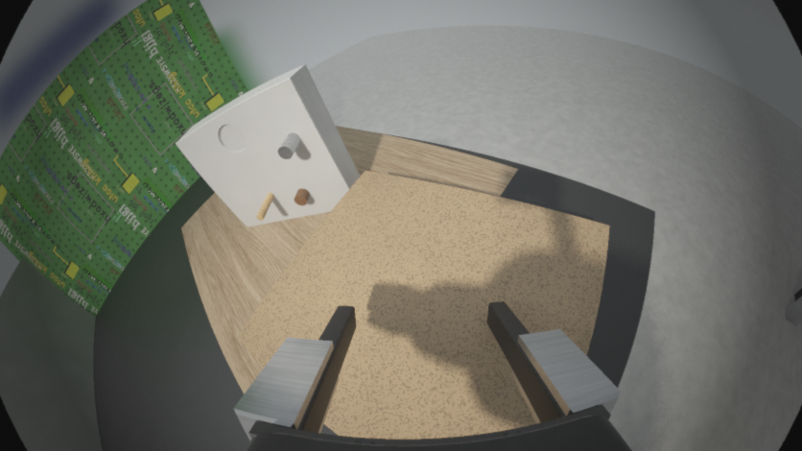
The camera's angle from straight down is 43°.
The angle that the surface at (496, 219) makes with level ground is 0°.
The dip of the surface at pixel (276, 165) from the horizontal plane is 90°.
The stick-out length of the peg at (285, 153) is 0.02 m.
